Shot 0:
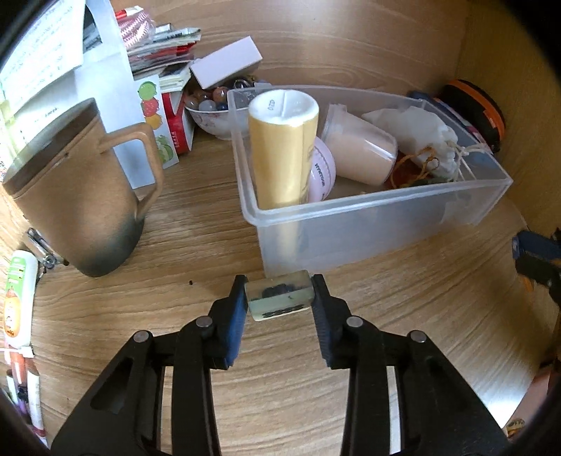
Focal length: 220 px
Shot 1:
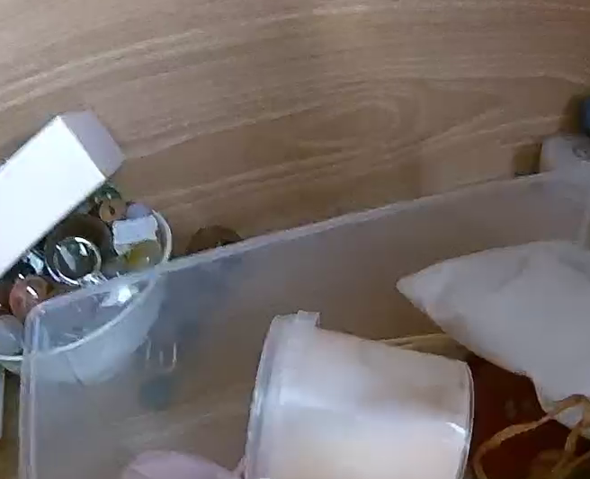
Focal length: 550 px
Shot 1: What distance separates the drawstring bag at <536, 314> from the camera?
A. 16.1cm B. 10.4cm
A
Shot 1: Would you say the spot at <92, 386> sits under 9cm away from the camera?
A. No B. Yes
A
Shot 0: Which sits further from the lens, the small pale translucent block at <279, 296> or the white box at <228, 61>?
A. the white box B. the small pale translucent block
A
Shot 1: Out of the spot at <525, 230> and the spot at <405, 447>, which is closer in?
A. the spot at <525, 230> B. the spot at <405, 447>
B
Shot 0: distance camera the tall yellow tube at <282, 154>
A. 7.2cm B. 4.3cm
A
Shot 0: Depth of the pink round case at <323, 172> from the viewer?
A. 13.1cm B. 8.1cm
A
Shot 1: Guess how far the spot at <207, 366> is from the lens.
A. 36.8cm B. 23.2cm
B
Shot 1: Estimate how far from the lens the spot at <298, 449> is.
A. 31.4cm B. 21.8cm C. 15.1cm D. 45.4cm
C
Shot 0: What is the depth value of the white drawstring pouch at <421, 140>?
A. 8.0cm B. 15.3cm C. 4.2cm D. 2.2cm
B
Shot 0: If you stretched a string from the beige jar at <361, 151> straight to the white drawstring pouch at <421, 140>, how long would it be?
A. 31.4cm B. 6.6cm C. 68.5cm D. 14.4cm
B
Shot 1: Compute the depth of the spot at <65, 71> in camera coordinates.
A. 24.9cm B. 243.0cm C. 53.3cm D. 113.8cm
A
